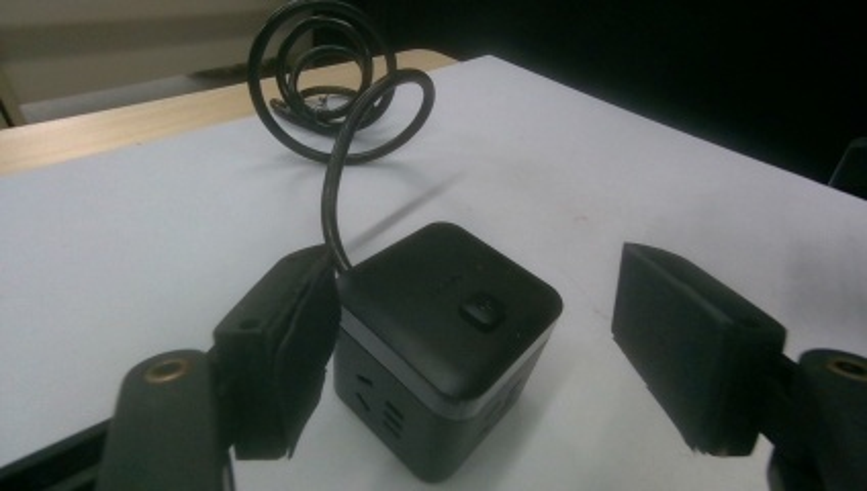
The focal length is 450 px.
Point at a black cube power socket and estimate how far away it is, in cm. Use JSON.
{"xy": [450, 311], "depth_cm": 13.7}
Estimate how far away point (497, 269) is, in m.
0.155
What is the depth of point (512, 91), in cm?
44.8
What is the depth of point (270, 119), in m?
0.270
